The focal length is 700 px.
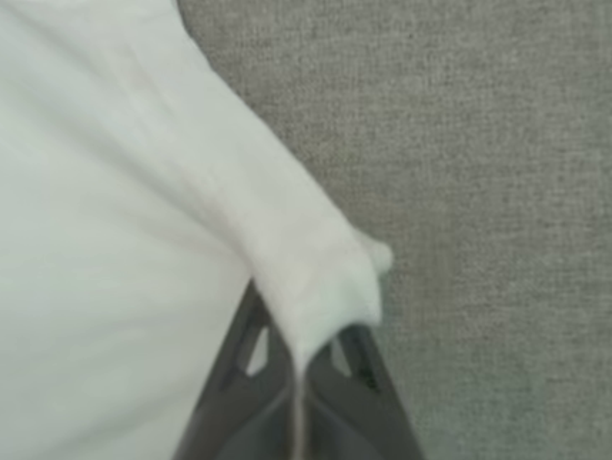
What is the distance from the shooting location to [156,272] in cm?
13.7

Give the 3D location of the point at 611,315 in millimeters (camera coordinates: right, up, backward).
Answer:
(64, -18, -150)

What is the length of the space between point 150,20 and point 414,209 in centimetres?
7.1

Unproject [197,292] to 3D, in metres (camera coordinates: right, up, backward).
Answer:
(-0.021, -0.012, -0.136)

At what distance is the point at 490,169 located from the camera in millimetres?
153

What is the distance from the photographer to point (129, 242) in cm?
13.8

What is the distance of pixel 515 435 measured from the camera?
15.1 cm

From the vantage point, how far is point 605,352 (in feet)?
0.492

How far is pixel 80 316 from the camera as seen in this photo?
0.459 ft

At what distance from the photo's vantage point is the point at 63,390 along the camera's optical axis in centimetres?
14.3

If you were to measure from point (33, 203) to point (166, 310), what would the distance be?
36 mm

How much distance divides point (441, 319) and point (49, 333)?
83mm

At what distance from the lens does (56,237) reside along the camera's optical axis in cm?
14.0

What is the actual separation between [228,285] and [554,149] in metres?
0.076

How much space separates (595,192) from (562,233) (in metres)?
0.011

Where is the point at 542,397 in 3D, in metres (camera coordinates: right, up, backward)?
(0.050, -0.036, -0.151)

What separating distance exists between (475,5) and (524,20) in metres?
0.011

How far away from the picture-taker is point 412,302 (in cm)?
15.4
